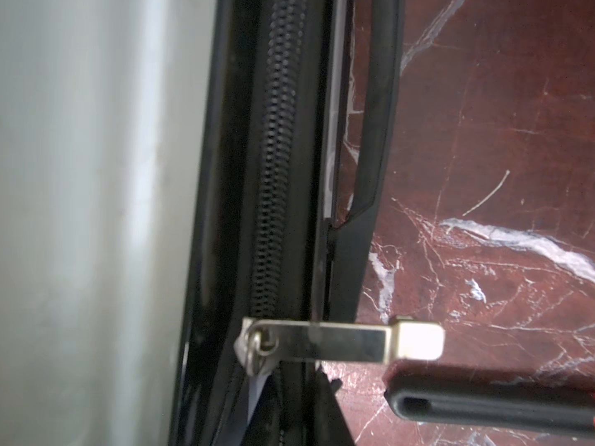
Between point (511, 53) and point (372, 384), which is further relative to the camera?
point (372, 384)

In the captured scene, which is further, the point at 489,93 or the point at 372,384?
the point at 372,384

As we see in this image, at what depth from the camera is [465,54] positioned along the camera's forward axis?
0.168 metres

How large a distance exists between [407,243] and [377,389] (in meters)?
0.096

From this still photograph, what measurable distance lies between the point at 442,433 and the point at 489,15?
24.3 centimetres

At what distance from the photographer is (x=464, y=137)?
171 millimetres

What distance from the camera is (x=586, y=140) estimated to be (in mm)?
158

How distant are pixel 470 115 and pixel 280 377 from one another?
0.174 metres

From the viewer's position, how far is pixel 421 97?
0.572ft

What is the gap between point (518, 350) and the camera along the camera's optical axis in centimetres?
17.2

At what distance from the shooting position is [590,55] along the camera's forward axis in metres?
0.155

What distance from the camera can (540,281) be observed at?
0.167m

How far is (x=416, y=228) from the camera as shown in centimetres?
18.0

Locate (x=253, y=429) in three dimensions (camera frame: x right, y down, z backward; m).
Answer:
(-0.011, 0.048, -0.068)

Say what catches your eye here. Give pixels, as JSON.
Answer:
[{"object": "zippers", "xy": [269, 176]}]

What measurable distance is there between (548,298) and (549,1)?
0.516ft

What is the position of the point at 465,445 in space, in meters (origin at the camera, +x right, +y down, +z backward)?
(0.110, 0.136, -0.182)
